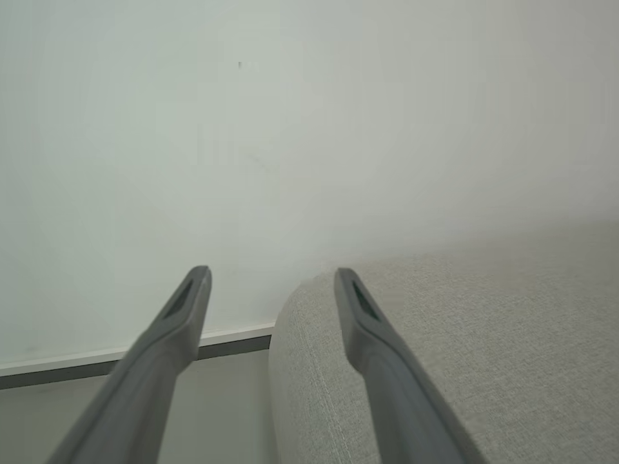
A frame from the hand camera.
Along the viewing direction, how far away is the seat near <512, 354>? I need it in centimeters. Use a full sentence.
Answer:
In camera coordinates, the seat near <512, 354> has a depth of 24.4 centimeters.
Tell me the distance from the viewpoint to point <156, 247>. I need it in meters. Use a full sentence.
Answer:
Along the camera's viewing axis, point <156, 247> is 0.569 meters out.
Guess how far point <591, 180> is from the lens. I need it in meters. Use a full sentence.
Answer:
In camera coordinates, point <591, 180> has a depth of 0.726 meters.
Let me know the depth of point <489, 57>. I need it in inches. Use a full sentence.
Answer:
In camera coordinates, point <489, 57> has a depth of 22.5 inches.
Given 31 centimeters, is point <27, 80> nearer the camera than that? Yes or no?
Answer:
no
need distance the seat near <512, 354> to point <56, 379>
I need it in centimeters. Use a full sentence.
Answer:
The direct distance between the seat near <512, 354> and point <56, 379> works out to 84.8 centimeters.
